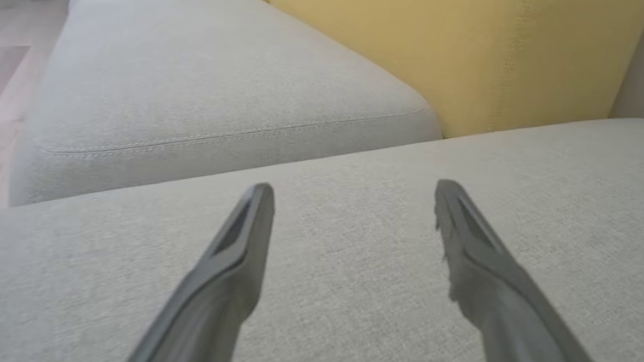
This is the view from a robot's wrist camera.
Input: What's the depth to the spot at pixel x=304, y=267, in m? Answer in a sentence.
Output: The distance from the camera to the spot at pixel x=304, y=267 is 0.239 m.
Input: In this picture, how far from the camera is the spot at pixel x=634, y=149, in m? Answer in a sentence.
Output: Relative to the camera, the spot at pixel x=634, y=149 sits at a depth of 0.415 m.
Input: Which is nearer in depth, the spot at pixel x=254, y=203 or the spot at pixel x=150, y=71? Answer in a sentence.
Output: The nearer to the camera, of the spot at pixel x=254, y=203 and the spot at pixel x=150, y=71, is the spot at pixel x=254, y=203.
Input: In three-dimensional space, how far apart are the spot at pixel x=304, y=267 and the spot at pixel x=358, y=282, in m? Answer in a sentence.
Output: The actual distance between the spot at pixel x=304, y=267 and the spot at pixel x=358, y=282 is close to 0.032 m.
Input: Tell me the distance between the camera and the spot at pixel x=405, y=327. In m, please. Answer in a sentence.
Output: From the look of it, the spot at pixel x=405, y=327 is 0.203 m from the camera.
Input: depth of the spot at pixel x=358, y=282
In m, please. Answer in a sentence.
Output: The spot at pixel x=358, y=282 has a depth from the camera of 0.229 m.
Input: distance camera the spot at pixel x=623, y=326
In m, please. Answer in a sentence.
Output: From the look of it, the spot at pixel x=623, y=326 is 0.205 m from the camera.
